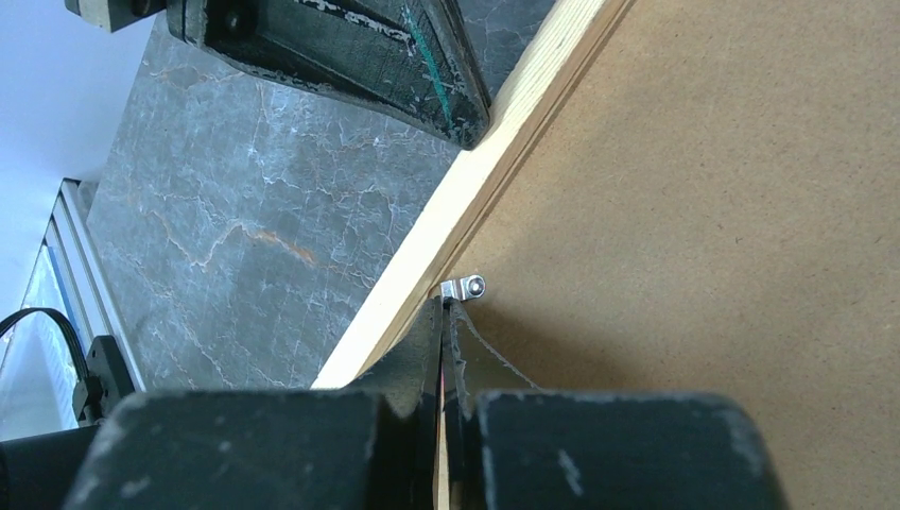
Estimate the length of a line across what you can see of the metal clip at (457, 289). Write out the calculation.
True size: about 1.6 cm
Endpoints: (440, 294), (484, 284)
Apparent size = sqrt((484 - 440)^2 + (294 - 284)^2) = 45 px
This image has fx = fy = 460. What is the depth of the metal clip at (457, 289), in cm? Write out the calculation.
Distance = focal length * true size / apparent size = 460 * 1.6 / 45 = 16.4 cm
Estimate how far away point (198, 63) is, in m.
0.306
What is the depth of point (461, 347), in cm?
9.9
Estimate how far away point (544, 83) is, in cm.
13.4
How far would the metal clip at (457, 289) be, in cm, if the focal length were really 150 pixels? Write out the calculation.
Distance = focal length * true size / apparent size = 150 * 1.6 / 45 = 5.3 cm
